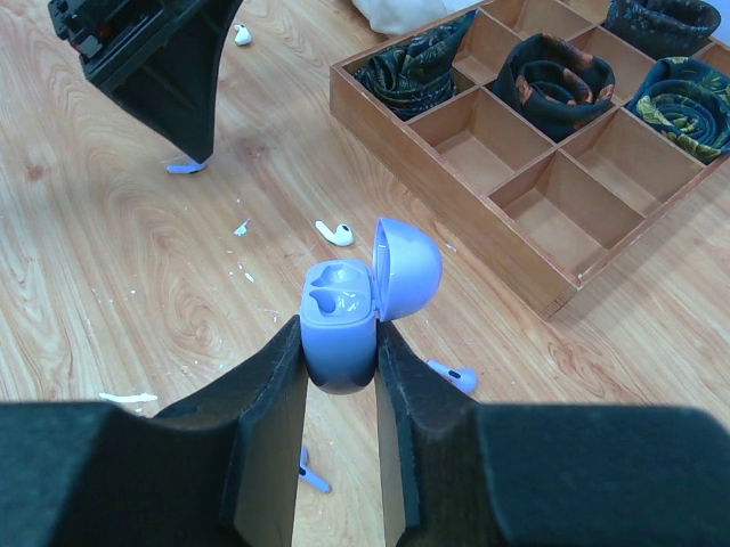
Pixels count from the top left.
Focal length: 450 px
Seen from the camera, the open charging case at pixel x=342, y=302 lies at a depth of 0.121 m.
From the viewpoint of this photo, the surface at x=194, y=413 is 0.072 m away.
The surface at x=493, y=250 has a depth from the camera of 0.320 m.
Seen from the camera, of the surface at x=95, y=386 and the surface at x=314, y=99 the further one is the surface at x=314, y=99.
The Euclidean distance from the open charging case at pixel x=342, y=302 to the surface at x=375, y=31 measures 0.409 m.
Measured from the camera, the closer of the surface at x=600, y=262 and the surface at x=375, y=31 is the surface at x=600, y=262.
